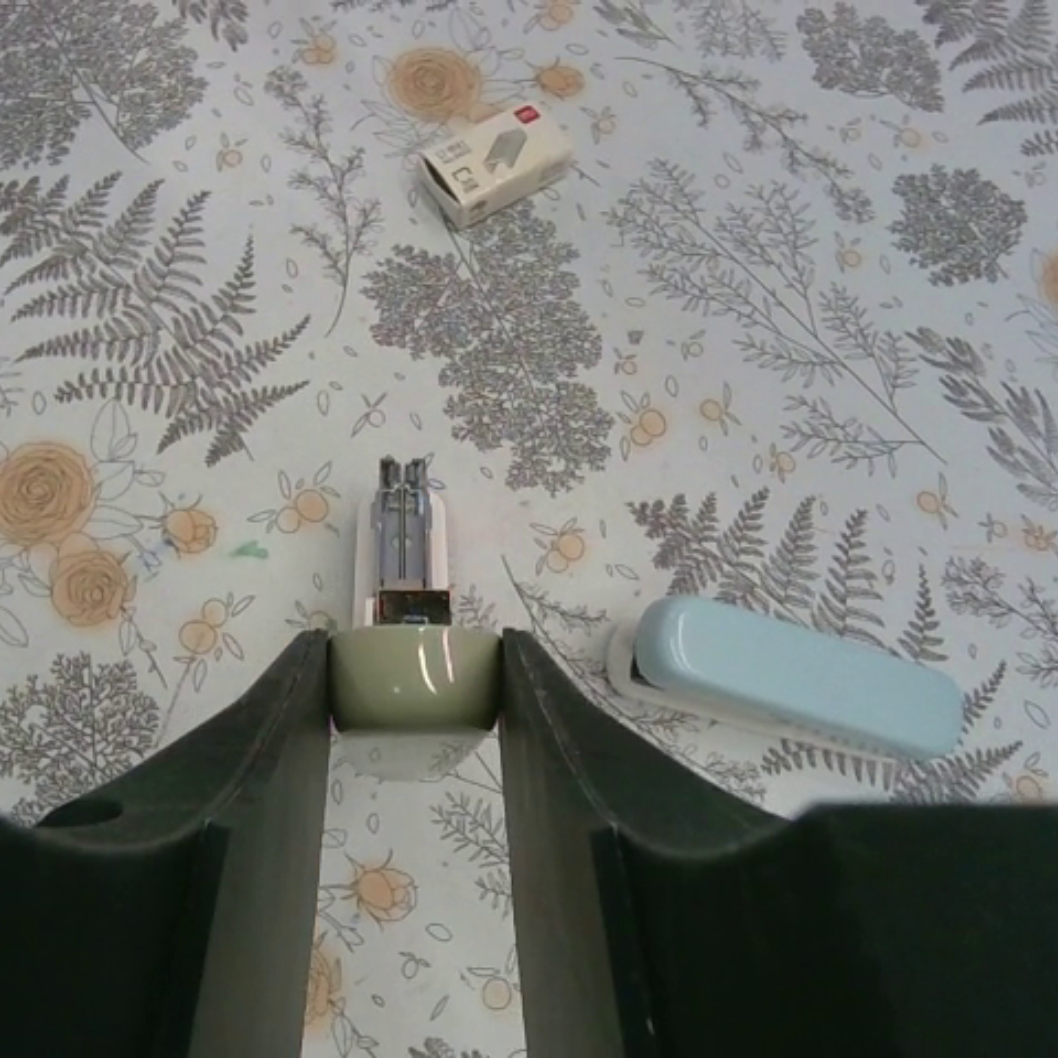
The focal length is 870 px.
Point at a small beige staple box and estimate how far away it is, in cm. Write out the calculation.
Pixel: (516, 153)
Edges: (432, 195), (561, 128)
Size in the image = √((561 - 432)² + (195 - 128)²) = 145 px
Physical size ≈ 5.9 cm
Distance = focal length · physical size / size in the image = 870 · 5.9 / 145 = 35.4 cm
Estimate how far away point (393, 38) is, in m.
0.378
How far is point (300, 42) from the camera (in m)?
0.375
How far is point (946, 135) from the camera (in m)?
0.376
